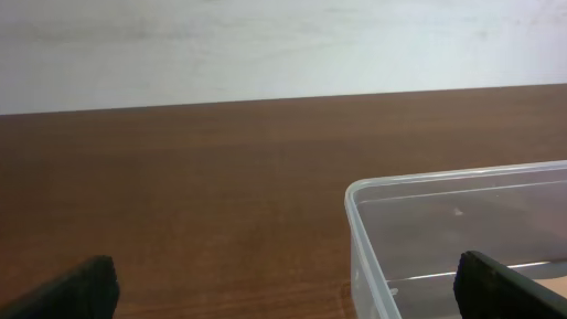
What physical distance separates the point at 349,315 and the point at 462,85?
1.733 feet

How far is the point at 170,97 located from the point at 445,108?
0.464m

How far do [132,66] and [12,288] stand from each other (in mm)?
385

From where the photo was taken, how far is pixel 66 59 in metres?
0.572

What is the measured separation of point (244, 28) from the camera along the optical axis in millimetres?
567

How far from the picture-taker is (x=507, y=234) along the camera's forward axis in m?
0.287

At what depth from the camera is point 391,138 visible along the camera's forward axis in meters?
0.503

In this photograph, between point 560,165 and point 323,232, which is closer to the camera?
point 560,165

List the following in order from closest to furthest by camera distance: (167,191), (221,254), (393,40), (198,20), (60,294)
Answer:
(60,294), (221,254), (167,191), (198,20), (393,40)

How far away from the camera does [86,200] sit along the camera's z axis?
40.4 cm

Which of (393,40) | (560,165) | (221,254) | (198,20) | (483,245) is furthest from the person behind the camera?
(393,40)

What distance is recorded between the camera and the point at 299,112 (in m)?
0.585

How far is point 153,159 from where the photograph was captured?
47.3cm

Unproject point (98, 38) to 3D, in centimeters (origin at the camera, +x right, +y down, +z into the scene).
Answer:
(-29.1, -19.2, 56.0)

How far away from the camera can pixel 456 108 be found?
1.911 feet

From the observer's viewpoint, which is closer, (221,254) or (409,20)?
(221,254)

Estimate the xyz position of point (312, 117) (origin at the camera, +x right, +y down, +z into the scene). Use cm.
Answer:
(4.7, -6.6, 56.4)

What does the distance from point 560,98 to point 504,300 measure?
70.1 centimetres

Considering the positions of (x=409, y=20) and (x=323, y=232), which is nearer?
(x=323, y=232)

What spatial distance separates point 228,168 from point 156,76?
0.835ft

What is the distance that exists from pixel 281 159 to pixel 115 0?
0.355 m

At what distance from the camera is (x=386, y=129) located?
1.724 feet

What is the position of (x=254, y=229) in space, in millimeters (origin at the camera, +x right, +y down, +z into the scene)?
(-28, 68, 357)
